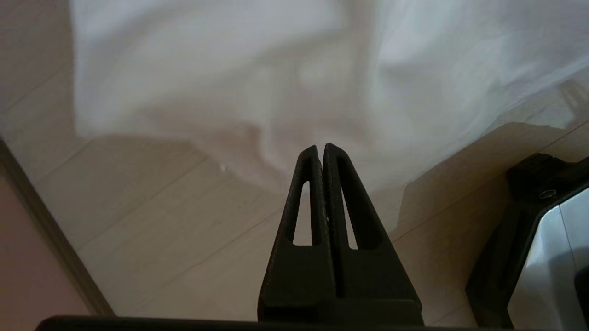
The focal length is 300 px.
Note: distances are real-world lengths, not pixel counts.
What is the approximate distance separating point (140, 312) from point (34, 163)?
1.465 ft

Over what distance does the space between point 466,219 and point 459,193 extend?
61 millimetres

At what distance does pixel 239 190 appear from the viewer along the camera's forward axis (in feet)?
2.201

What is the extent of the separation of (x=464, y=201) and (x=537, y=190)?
19.8cm

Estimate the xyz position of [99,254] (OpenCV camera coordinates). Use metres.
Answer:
(-0.470, 0.207, 0.716)

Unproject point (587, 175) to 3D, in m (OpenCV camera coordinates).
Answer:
(0.406, 0.010, 0.411)

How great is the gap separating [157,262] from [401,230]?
576 millimetres

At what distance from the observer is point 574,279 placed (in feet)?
1.338

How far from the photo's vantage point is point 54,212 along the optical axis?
0.720 meters

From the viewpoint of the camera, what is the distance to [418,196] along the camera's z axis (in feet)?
2.171

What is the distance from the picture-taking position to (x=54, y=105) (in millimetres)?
720

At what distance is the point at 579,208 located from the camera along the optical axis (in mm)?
402

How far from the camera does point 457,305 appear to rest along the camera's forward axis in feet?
2.270

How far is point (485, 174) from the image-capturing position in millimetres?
645

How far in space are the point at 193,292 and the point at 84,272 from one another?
10.62 inches

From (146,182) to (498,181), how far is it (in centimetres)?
79.5

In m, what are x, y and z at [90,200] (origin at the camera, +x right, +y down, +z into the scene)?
(-0.489, 0.077, 0.713)

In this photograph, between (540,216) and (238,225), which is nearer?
(540,216)

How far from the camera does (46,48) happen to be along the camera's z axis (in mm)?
720

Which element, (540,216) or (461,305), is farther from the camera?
(461,305)

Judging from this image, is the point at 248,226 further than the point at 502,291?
Yes
